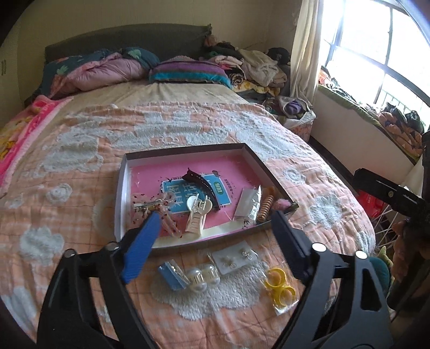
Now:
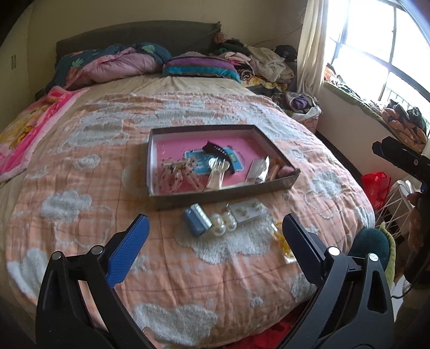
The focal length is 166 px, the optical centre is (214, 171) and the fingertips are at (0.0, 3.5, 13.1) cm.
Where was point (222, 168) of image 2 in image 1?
[203, 209]
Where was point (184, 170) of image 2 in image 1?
[158, 212]
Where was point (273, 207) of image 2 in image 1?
[265, 250]
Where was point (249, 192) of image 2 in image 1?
[236, 236]
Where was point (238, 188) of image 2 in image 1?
[223, 236]
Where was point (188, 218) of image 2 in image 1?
[163, 277]
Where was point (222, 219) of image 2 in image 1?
[203, 275]
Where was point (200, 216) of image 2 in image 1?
[176, 274]
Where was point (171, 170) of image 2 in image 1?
[143, 213]
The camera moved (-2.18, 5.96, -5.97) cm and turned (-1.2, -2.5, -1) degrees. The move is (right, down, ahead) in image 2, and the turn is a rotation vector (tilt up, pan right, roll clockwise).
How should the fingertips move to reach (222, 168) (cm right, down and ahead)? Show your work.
Same point in image 1: (203, 209)
Lens distortion: small
With the camera's turn undone = (203, 209) rotated by (1.2, 2.5, 1) degrees = (210, 205)
Disparity in y = 205 - 168 = 37 px
Pixels from centre = 205 - 171 = 34 px
Depth = (focal length × move down - pixels from centre × move ahead) / disparity = (166 × 5.96 - 34 × (-5.97)) / 37 = (989.36 - (-202.98)) / 37 = 1192.34 / 37 = 32.2 cm
Right of the camera = (x - centre x) × depth / focal length = (222 - 214) × 32.2 / 166 = 1.6 cm
Down from the camera = (y - centre y) × depth / focal length = (168 - 171) × 32.2 / 166 = -0.6 cm
From the fingertips = (right, down, depth) - fingertips = (1.6, -0.6, 32.2) - (0.0, 3.5, 13.1) = (1.6, -4.1, 19.1) cm
Between the fingers? no
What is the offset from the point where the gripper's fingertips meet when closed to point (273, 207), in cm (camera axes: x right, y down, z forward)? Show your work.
Same point in image 1: (265, 250)
Lens distortion: too large to triangulate
Depth ≈ 31.0 cm
Right of the camera ≈ 11.7 cm
Down from the camera ≈ 7.3 cm
From the fingertips = (right, down, depth) - fingertips = (11.7, 7.3, 31.0) - (0.0, 3.5, 13.1) = (11.7, 3.8, 17.9) cm
Between the fingers? no
